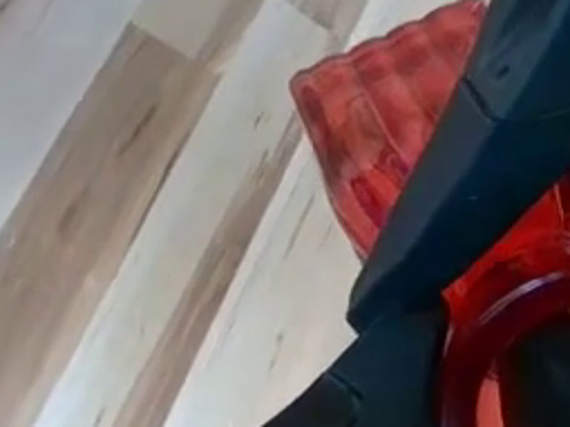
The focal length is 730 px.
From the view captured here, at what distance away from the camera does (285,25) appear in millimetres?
339

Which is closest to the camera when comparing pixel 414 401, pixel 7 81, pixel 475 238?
pixel 414 401

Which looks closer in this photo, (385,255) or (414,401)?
(414,401)

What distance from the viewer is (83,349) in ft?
0.964

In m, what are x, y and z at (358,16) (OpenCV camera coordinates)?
(0.037, -0.098, 0.355)

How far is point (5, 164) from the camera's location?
288 millimetres

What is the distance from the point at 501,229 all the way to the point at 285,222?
0.243 meters

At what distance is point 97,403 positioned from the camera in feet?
0.965

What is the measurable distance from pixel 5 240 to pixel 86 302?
0.121 feet

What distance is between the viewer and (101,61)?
305 millimetres

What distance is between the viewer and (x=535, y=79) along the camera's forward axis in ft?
0.259

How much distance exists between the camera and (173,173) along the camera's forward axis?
0.313 metres

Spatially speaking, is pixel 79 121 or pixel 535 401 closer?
pixel 535 401

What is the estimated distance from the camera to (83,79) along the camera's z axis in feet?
0.989

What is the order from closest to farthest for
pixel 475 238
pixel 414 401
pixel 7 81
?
pixel 414 401
pixel 475 238
pixel 7 81

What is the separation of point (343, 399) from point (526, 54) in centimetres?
4.4

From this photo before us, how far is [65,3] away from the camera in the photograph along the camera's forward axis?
0.301m

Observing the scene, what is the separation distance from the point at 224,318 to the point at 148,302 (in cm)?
3.2

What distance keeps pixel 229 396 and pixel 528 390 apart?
9.69 inches

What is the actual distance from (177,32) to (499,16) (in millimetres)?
247

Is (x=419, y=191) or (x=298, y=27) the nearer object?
(x=419, y=191)

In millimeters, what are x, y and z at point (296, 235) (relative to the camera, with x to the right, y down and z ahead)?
(6, 10, 332)

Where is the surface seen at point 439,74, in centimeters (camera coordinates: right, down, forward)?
(2.8, -2.5, 12.7)
